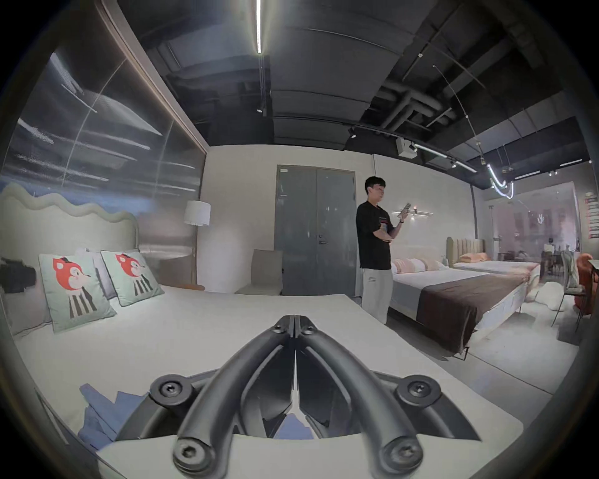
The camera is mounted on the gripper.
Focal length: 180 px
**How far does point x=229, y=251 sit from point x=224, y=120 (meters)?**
2.67 m.

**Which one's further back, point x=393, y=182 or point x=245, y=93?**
Point x=393, y=182.

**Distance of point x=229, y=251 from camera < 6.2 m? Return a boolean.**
True

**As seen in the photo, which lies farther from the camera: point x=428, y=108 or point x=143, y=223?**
Point x=428, y=108.

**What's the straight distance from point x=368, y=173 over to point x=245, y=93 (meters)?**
2.85 m.

